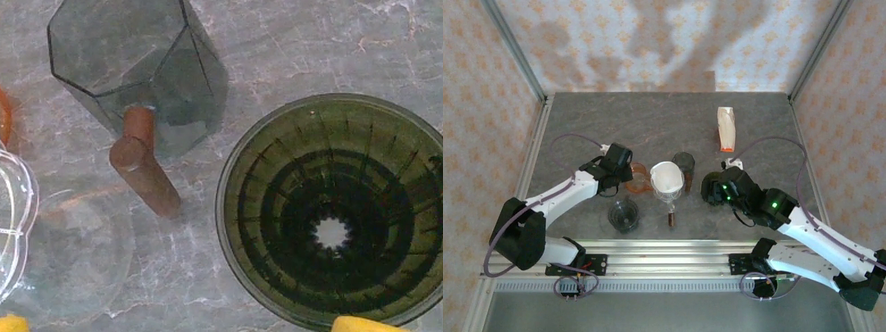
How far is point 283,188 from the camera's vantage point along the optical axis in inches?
9.59

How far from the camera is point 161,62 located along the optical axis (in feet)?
0.730

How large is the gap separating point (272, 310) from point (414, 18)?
0.221 m

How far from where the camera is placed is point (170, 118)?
261 millimetres

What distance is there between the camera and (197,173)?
11.95 inches

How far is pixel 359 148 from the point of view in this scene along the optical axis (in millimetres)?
229

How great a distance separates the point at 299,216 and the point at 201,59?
108 mm

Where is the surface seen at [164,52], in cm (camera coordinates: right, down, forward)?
(-2.9, -5.7, 22.4)

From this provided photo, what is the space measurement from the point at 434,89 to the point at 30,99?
0.966ft

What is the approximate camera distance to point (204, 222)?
29.3 centimetres

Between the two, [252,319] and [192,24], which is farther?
[252,319]

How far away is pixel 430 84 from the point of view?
28.9cm

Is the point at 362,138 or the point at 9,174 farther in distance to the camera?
the point at 362,138

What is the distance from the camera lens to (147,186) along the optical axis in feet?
0.769

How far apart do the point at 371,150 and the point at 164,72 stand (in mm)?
110

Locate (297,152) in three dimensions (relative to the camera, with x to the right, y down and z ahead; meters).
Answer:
(0.038, -0.007, 0.233)

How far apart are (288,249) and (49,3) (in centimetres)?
29.5

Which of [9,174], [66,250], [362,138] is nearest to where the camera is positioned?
[9,174]

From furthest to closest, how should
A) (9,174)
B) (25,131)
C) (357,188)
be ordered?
(25,131)
(357,188)
(9,174)

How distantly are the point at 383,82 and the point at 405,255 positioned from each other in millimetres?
122

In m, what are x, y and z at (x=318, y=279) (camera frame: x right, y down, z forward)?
(0.050, 0.059, 0.234)

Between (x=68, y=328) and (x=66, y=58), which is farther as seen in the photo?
(x=68, y=328)

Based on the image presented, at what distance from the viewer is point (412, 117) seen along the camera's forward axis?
20.2cm
